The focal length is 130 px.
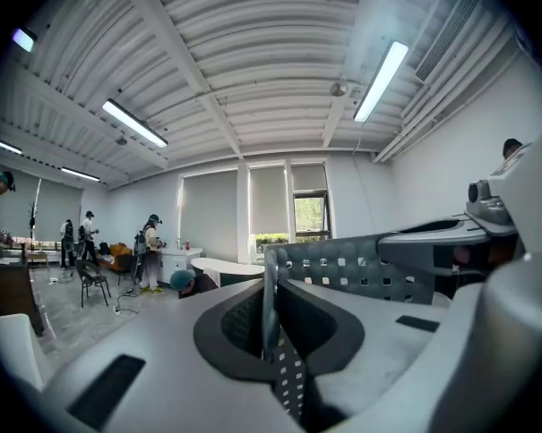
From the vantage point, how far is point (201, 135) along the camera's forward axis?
209.0cm

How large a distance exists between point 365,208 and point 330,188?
82.1 centimetres

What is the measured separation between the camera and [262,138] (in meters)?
2.36

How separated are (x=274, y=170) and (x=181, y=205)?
230.1 cm

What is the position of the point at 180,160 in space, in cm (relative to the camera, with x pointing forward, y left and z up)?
(263.9, 207.3, 127.0)

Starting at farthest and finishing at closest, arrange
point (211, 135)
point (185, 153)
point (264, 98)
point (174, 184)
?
point (174, 184), point (185, 153), point (211, 135), point (264, 98)

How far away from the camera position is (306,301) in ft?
0.25

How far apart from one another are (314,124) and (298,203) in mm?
1532

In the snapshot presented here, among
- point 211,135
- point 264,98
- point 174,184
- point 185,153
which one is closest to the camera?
point 264,98

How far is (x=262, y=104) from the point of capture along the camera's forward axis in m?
1.59

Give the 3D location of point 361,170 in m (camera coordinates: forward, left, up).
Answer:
(2.394, -1.862, 0.947)

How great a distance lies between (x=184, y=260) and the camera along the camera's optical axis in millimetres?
2161

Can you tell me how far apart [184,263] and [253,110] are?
9.181 ft

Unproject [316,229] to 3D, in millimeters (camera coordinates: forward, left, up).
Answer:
(2715, -944, -272)

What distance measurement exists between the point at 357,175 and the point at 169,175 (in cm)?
434.1

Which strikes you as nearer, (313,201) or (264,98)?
(264,98)

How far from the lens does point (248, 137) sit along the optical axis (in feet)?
7.57

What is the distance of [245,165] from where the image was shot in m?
2.71

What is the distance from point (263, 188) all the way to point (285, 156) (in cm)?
80.4

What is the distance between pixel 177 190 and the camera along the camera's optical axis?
9.354ft

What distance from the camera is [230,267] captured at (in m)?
2.12

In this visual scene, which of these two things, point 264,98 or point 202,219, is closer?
point 264,98

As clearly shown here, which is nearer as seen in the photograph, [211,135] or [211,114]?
[211,114]
